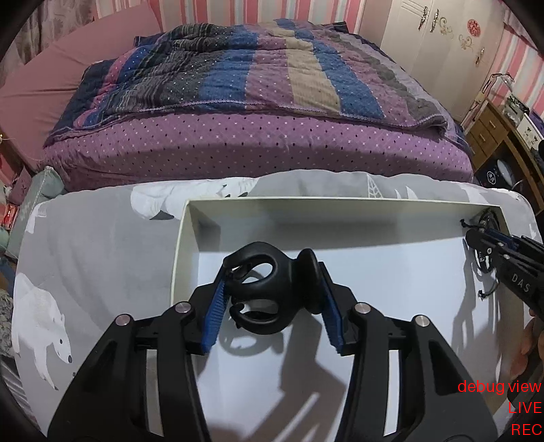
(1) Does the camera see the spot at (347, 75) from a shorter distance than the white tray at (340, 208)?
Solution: nope
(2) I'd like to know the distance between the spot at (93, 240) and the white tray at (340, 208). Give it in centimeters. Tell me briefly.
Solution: Straight line: 19.3 cm.
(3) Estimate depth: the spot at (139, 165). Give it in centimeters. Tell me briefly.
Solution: Maybe 63.8 cm.
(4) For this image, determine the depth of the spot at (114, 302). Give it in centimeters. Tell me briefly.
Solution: 10.8 cm or so.
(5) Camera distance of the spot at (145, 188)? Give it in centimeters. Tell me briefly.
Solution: 15.7 cm from the camera.
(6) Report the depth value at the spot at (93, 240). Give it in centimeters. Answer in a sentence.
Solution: The spot at (93, 240) sits about 12.7 cm away.
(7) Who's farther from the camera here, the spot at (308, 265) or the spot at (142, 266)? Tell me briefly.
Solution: The spot at (142, 266), by depth.
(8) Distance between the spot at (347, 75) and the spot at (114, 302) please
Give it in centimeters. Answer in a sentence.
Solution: I get 104.3 cm.
